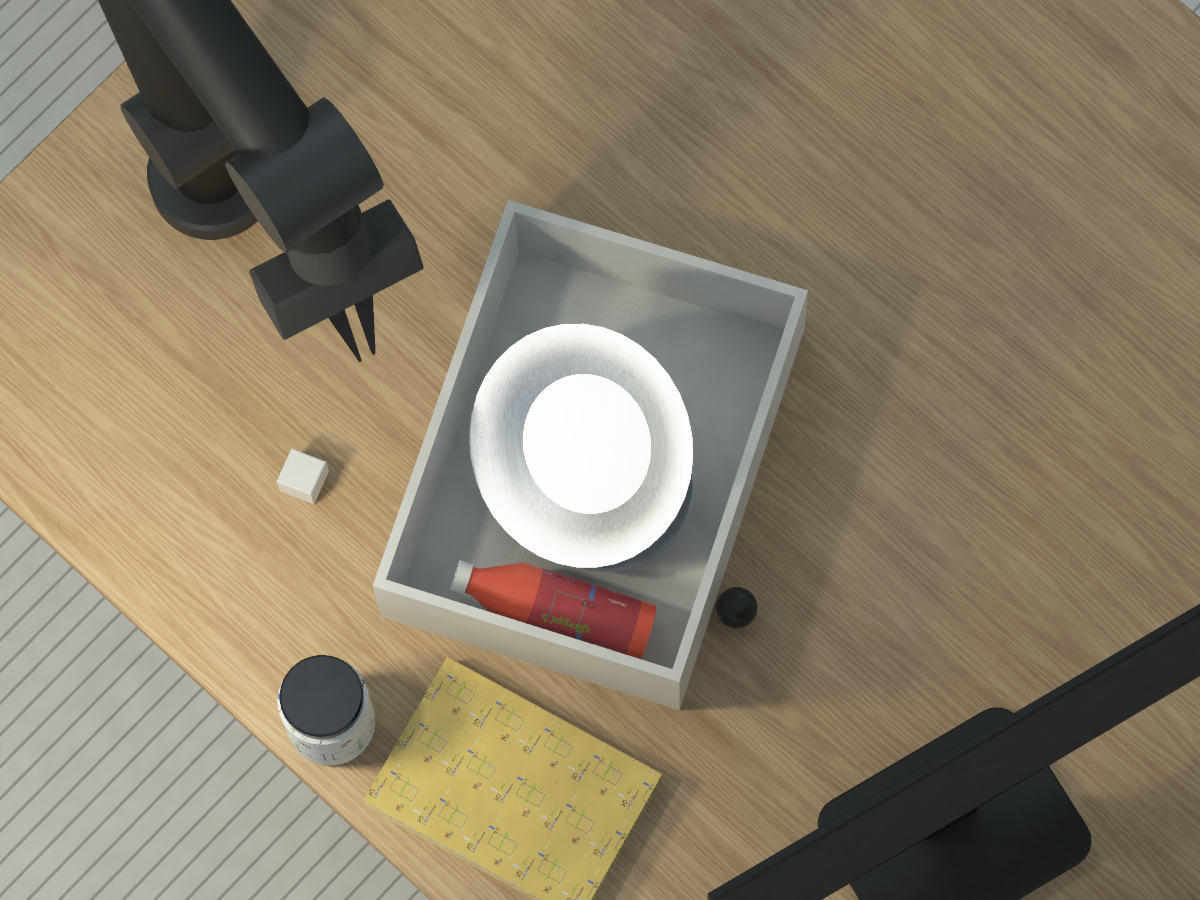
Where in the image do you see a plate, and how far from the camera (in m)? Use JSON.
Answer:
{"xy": [581, 445], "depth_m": 3.996}

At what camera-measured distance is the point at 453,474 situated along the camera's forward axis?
13.437 feet

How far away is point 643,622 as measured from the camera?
156.93 inches

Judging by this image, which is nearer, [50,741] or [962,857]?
[962,857]

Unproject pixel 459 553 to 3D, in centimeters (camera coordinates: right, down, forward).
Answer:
(-13.5, 10.0, 407.3)

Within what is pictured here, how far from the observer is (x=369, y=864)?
488.5 cm

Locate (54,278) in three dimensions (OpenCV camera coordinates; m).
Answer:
(-0.536, -0.169, 4.162)

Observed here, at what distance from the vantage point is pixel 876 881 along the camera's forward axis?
397.0 centimetres

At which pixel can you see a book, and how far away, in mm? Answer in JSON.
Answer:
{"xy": [512, 788], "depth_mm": 3985}

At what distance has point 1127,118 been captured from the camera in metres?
4.19

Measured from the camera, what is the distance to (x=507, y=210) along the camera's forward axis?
13.274 feet

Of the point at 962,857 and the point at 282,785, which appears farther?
the point at 282,785

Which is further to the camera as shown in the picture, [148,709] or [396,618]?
[148,709]

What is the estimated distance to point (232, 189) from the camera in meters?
4.13

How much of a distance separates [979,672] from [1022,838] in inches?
6.56

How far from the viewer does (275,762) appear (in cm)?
492.1

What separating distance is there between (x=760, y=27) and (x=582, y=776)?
78.5 cm

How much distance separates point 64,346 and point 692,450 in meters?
0.65

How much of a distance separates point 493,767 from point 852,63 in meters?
0.80
